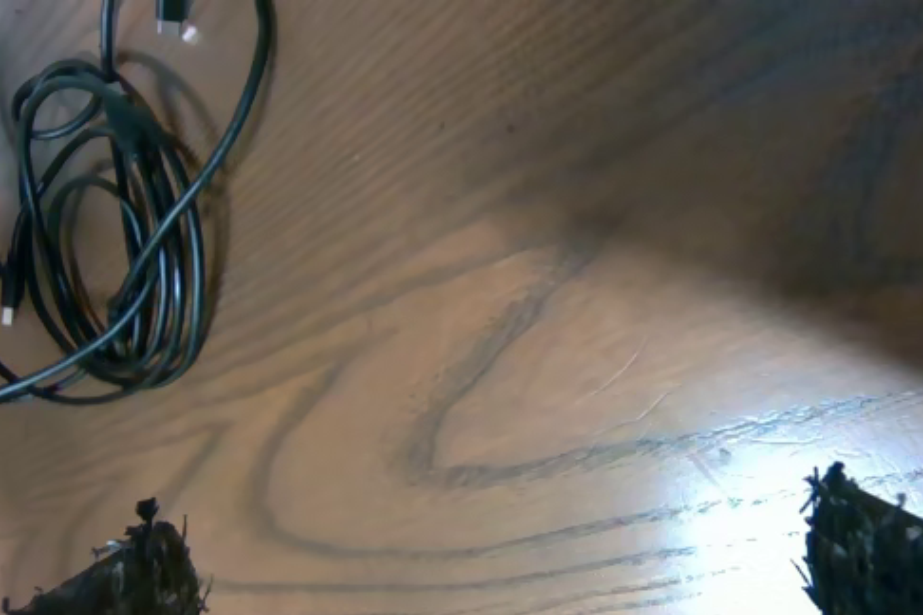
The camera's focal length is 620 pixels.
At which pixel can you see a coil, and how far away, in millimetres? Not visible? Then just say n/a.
(107, 249), 301 millimeters
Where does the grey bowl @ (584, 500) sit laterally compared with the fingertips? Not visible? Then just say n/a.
n/a
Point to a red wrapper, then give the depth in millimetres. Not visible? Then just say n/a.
n/a
